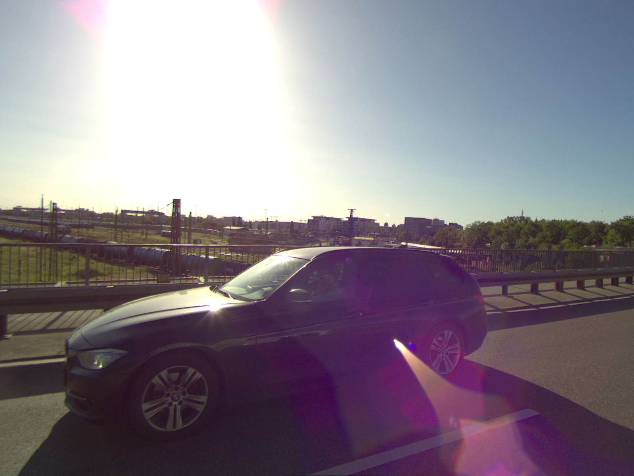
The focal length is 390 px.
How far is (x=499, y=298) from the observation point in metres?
4.87

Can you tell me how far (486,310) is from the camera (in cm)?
463

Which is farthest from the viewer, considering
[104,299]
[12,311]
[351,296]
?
[12,311]

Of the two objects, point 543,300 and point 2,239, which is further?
point 543,300

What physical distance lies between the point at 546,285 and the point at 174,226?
70.6 ft

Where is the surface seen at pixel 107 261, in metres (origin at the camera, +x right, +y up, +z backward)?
(-40.95, -4.55, -78.67)

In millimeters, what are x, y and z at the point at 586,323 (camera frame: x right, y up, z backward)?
(4991, -1529, -6963)

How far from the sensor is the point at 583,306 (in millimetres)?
8894

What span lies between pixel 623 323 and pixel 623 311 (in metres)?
1.21

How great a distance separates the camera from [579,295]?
10705 mm

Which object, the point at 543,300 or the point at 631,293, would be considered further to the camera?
the point at 631,293

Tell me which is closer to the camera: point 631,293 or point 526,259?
point 631,293

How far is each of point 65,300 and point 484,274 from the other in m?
5.61

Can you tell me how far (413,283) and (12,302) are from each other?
203 inches

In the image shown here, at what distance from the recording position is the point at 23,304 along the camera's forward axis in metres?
5.38

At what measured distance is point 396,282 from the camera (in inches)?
173

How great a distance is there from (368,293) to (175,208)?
78.3ft

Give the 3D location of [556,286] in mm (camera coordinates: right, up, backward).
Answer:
(7265, -1414, -11447)

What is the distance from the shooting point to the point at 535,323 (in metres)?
6.94

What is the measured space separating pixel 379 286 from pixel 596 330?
5052 mm

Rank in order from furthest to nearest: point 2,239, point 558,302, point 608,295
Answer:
point 608,295
point 558,302
point 2,239

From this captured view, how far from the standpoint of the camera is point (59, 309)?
21.6 ft

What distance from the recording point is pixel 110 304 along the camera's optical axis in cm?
601
